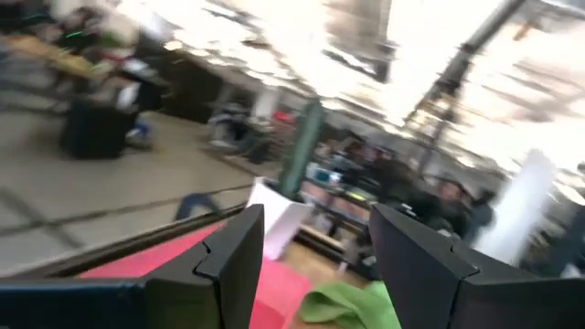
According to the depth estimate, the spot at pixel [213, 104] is four hundred sixty-one centimetres from the camera.
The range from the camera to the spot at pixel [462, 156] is three hundred sixty-two centimetres.
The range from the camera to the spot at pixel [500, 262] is seven centimetres.
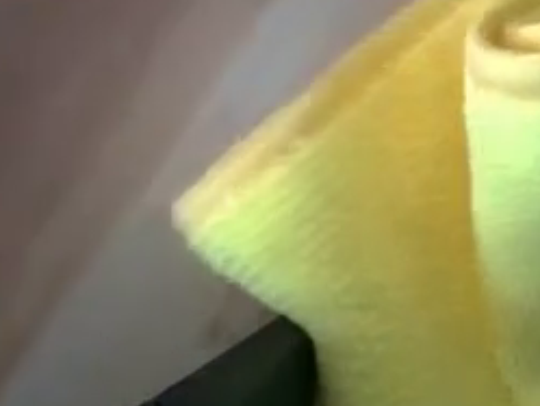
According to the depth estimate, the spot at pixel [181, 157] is ten centimetres from the camera.
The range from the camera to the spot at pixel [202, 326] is ten centimetres.
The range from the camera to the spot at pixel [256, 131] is ten centimetres.
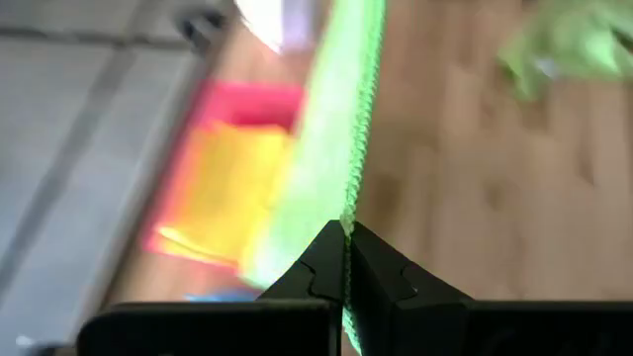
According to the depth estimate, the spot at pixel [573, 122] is forty-two centimetres from the camera.
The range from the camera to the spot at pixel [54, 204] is one hundred sixty-six centimetres.
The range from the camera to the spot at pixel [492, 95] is forty-six centimetres.
